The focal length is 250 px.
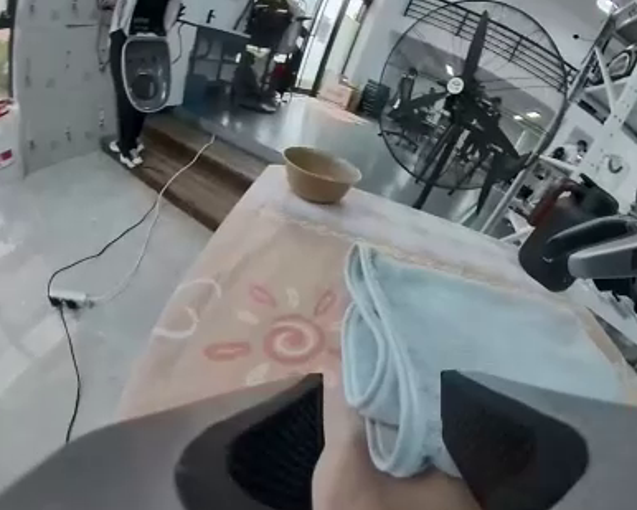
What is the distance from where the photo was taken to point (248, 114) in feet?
8.379

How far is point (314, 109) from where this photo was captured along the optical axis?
3706 mm

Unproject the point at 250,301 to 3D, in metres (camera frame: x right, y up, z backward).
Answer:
(-0.055, -0.036, -0.202)

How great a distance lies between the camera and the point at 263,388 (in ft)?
0.258

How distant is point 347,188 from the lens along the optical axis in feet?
1.140

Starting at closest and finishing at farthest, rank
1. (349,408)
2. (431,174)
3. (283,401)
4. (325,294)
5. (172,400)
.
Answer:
(283,401)
(172,400)
(349,408)
(325,294)
(431,174)

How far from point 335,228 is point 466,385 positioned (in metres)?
0.267

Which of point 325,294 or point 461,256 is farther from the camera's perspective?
point 461,256

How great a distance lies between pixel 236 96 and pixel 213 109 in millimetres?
736

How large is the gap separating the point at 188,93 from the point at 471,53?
254.9cm

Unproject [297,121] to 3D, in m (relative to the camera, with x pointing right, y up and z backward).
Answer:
(-0.305, 1.618, -2.887)

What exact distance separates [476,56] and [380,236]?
92.1 centimetres

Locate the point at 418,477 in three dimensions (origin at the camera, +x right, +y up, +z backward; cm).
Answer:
(5.4, -14.2, -11.7)

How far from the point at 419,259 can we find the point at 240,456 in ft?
1.027

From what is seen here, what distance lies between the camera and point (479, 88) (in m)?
0.705

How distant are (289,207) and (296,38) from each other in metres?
3.771

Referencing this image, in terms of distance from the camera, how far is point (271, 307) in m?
0.202

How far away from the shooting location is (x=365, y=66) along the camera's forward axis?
14.407ft

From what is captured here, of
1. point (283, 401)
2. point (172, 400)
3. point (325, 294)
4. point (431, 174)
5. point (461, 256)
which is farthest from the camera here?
point (431, 174)

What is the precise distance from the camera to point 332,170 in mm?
404

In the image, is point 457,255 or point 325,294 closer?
point 325,294

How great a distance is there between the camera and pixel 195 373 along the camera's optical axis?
0.482 feet

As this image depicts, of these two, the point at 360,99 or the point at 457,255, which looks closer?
the point at 457,255
